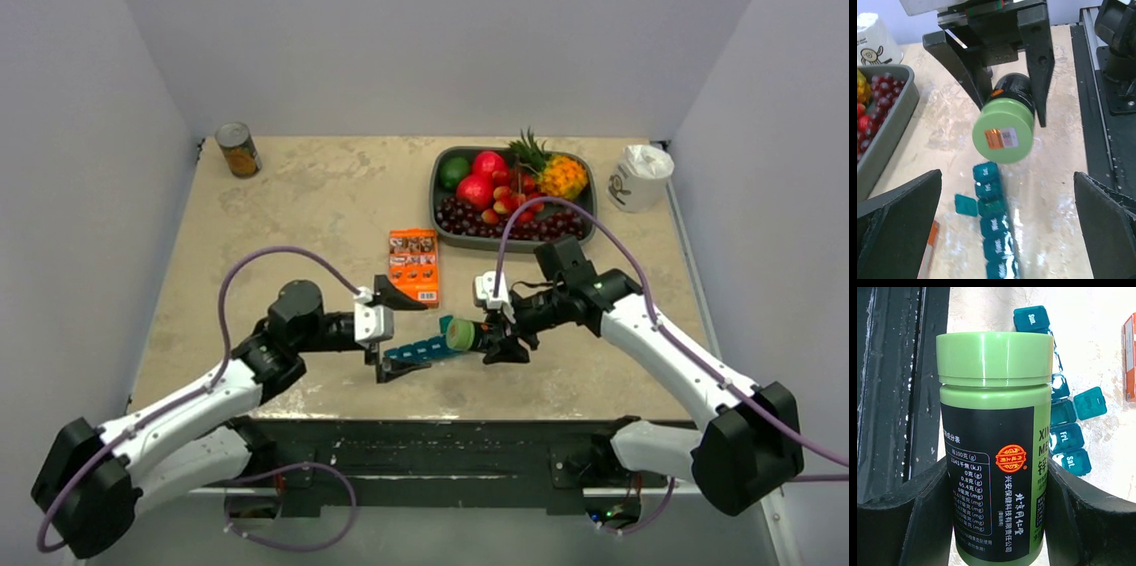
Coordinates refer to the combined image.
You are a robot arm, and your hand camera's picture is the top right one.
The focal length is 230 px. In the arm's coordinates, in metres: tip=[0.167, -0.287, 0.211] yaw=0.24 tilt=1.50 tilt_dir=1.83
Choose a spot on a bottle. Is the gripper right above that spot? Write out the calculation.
Bottle: at (1003, 130)
Spot straight below the gripper: (1040, 247)
Offset right in the picture ~ -0.004 m
Offset up in the picture ~ 0.043 m
Picture right, in the arm's axes = (cos(yaw), sin(yaw)) = (cos(0.24), sin(0.24)) = (0.971, 0.238)
Picture up, in the arm's axes = (-sin(yaw), cos(yaw)) = (-0.238, 0.971)
Move = offset right * picture right + offset up * picture up = -0.004 * (0.971, 0.238) + 0.043 * (-0.238, 0.971) = (-0.014, 0.041) m
New position = tip + move = (0.167, -0.287) + (-0.014, 0.041) = (0.153, -0.246) m
Length of the move = sqrt((-0.014)**2 + 0.041**2) = 0.043 m
Lined up (within 0.02 m)? 0.043 >= 0.02, so no
